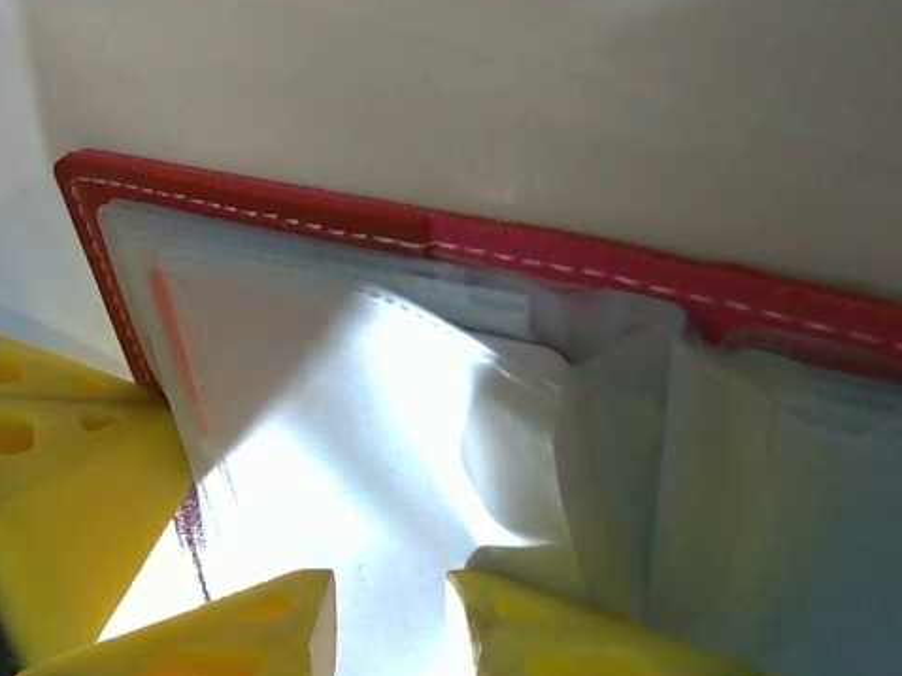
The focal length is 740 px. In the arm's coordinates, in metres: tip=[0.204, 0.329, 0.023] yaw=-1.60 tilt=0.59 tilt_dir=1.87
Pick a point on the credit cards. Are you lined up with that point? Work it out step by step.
Credit cards: pixel (172, 342)
Spot straight below the gripper: (419, 572)
Offset right in the picture: about -0.040 m
Offset up in the picture: about 0.023 m
Picture right, in the arm's axes = (cos(yaw), sin(yaw)) = (cos(-1.60), sin(-1.60)) = (-0.029, -1.000)
Picture up, in the arm's axes = (-sin(yaw), cos(yaw)) = (1.000, -0.029)
Move = offset right * picture right + offset up * picture up = -0.040 * (-0.029, -1.000) + 0.023 * (1.000, -0.029) = (0.024, 0.039) m
Target = tip + move = (0.204, 0.329) + (0.024, 0.039) = (0.228, 0.368) m
Length of the move = sqrt(0.024^2 + 0.039^2) = 0.046 m
Lined up (within 0.02 m)? 0.046 >= 0.02, so no
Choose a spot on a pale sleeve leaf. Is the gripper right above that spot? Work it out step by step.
Pale sleeve leaf: pixel (389, 435)
Spot straight below the gripper: (419, 572)
Offset right in the picture: about -0.005 m
Offset up in the picture: about 0.024 m
Picture right, in the arm's axes = (cos(yaw), sin(yaw)) = (cos(-1.60), sin(-1.60)) = (-0.029, -1.000)
Picture up, in the arm's axes = (-sin(yaw), cos(yaw)) = (1.000, -0.029)
Move = offset right * picture right + offset up * picture up = -0.005 * (-0.029, -1.000) + 0.024 * (1.000, -0.029) = (0.024, 0.004) m
Target = tip + move = (0.204, 0.329) + (0.024, 0.004) = (0.228, 0.333) m
Length of the move = sqrt(0.024^2 + 0.004^2) = 0.024 m
Lined up (within 0.02 m)? 0.024 >= 0.02, so no
